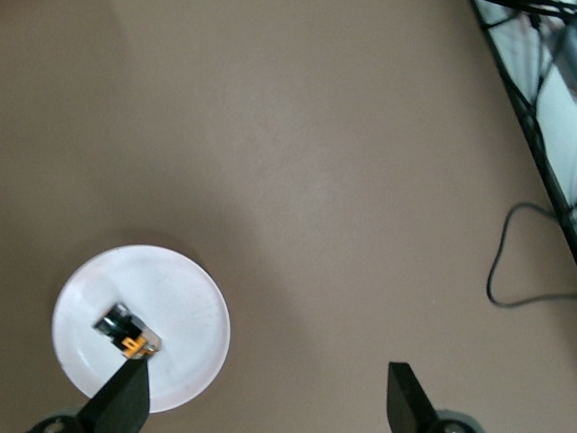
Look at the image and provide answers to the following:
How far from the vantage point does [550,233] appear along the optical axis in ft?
1.608

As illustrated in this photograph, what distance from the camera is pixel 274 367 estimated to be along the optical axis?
470 millimetres

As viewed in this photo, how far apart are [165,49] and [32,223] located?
9.27 inches

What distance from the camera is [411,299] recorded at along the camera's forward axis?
0.480m

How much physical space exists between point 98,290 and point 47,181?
12.9 centimetres

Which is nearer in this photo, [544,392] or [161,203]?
[161,203]

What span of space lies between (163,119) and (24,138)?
0.146 metres

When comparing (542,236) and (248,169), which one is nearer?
(248,169)

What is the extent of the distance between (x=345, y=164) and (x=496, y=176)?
18.6 centimetres

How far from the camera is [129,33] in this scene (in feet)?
1.441

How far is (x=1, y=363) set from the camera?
0.445 meters

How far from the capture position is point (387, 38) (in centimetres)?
46.2

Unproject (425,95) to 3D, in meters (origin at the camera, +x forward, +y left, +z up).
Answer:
(0.469, -0.159, 0.141)

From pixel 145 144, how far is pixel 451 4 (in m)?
0.382

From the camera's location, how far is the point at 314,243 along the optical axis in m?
0.467

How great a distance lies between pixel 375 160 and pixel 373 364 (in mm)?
242

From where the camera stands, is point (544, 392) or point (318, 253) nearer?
point (318, 253)

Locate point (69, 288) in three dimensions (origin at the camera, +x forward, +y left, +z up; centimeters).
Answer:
(43.5, 23.2, -7.7)

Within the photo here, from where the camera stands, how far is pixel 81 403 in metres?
0.454

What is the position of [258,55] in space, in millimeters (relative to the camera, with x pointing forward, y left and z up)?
(451, 33, 178)

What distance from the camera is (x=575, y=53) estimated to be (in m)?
0.435
